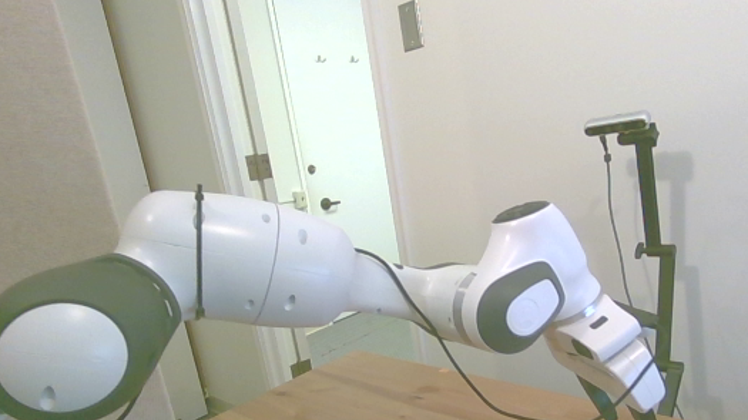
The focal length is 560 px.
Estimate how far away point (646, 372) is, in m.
0.610
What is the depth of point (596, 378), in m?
0.690
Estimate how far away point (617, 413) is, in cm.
78.1
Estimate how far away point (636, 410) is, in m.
0.662
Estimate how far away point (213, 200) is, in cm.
44.7
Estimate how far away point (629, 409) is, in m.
0.676
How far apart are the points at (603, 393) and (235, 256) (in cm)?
53.1
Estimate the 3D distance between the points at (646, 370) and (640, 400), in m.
0.033
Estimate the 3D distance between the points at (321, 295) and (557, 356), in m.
0.413
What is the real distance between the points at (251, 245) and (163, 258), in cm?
6.4
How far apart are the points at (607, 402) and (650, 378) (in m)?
0.171
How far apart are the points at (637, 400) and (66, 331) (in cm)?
52.7
